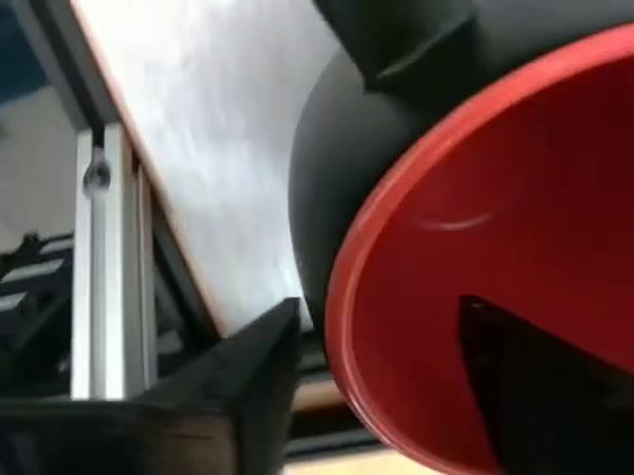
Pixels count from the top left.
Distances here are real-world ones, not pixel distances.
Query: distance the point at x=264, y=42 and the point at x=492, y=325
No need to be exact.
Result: Approximately 12 centimetres
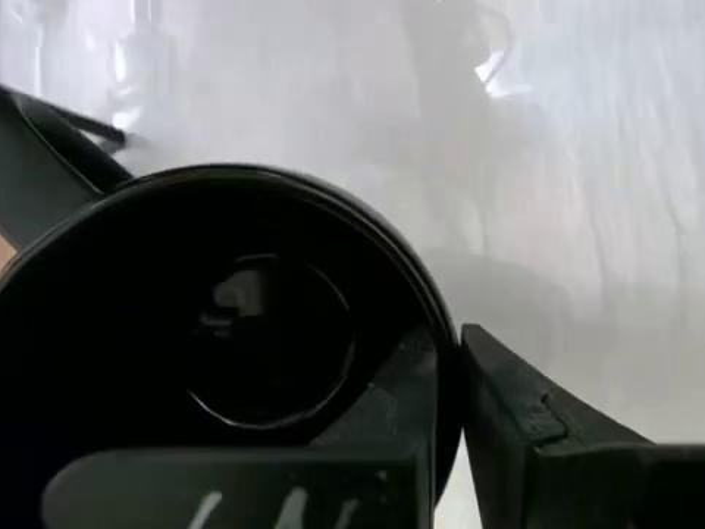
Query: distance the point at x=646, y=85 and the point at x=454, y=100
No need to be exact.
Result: Approximately 9 centimetres
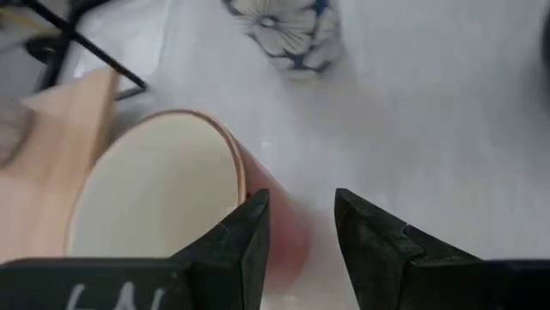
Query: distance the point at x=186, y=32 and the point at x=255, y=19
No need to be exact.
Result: Approximately 21 centimetres
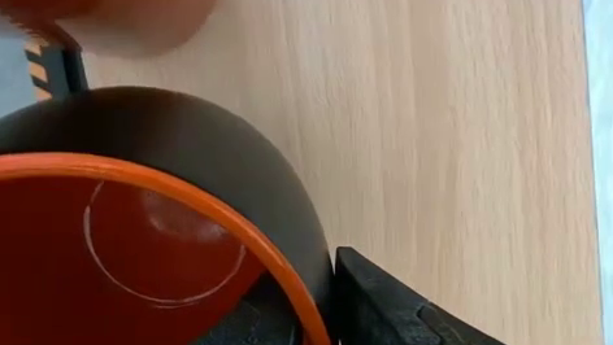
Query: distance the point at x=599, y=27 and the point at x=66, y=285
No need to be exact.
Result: Approximately 25 centimetres
